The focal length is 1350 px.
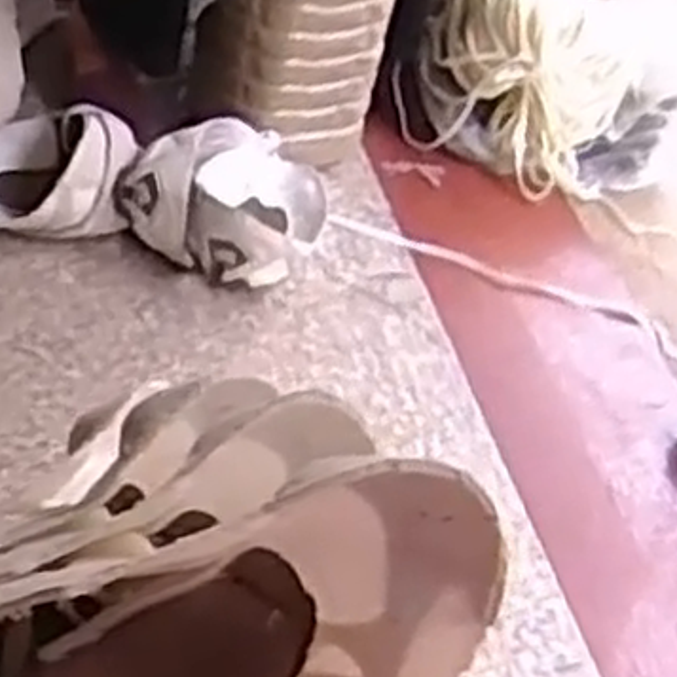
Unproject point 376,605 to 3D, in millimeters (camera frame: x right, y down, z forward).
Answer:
(11, 80, 404)

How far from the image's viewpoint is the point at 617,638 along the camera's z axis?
3.858 feet

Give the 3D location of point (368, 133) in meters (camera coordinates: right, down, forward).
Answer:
(0.032, -0.239, 1.637)

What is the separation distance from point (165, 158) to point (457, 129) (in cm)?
43.0

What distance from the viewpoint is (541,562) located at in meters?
1.170

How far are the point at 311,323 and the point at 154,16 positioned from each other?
16.47 inches

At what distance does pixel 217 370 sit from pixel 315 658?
88.8cm

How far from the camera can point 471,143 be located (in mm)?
1650

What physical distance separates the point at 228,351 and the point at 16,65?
18.57 inches

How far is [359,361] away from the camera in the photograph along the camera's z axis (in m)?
1.341

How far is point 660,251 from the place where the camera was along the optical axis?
1.637m

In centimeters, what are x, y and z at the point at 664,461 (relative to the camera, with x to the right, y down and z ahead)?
(30.9, 12.0, 134.2)

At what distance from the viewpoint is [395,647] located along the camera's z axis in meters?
0.407

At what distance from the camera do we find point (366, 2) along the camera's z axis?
147.3cm

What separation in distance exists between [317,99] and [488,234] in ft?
0.888

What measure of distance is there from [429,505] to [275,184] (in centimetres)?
112.8

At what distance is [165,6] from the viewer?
4.961 ft

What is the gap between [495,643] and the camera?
1.110 m
